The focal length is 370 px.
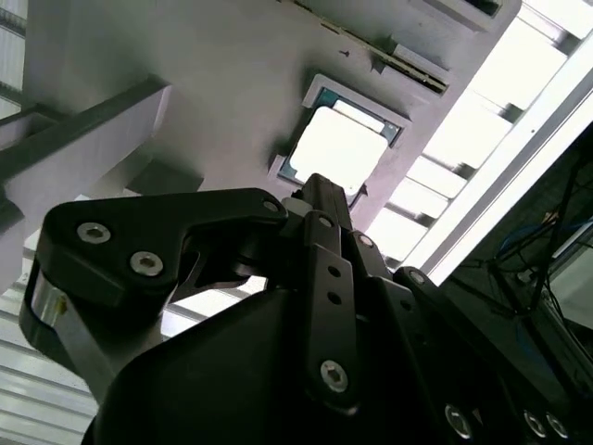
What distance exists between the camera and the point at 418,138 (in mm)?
207

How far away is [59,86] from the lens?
202 mm

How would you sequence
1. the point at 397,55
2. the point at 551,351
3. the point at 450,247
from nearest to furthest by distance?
1. the point at 397,55
2. the point at 450,247
3. the point at 551,351

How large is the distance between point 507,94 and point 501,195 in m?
0.063

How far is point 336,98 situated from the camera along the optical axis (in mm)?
186

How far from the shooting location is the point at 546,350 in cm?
85.1

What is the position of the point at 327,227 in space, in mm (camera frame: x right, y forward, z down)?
(11, 121, 3)

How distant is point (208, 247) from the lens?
0.104 m

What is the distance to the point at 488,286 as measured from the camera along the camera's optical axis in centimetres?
122.5

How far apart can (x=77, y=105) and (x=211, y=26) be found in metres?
0.091

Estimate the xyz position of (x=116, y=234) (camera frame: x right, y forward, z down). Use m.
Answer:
(-0.039, 0.079, 0.003)

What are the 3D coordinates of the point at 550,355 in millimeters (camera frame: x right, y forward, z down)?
(590, 837, 314)

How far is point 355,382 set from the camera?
2.60 inches

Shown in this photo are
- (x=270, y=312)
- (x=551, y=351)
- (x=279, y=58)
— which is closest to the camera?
(x=270, y=312)

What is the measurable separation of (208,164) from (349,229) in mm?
118

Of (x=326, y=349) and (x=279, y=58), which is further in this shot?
(x=279, y=58)

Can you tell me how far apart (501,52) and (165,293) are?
202mm

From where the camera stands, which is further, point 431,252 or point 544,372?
point 544,372

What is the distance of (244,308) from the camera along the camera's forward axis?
0.266 ft

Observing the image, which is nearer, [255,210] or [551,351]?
[255,210]

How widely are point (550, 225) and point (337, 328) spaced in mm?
1210

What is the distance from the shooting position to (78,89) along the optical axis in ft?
0.663

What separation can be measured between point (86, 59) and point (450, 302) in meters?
0.211
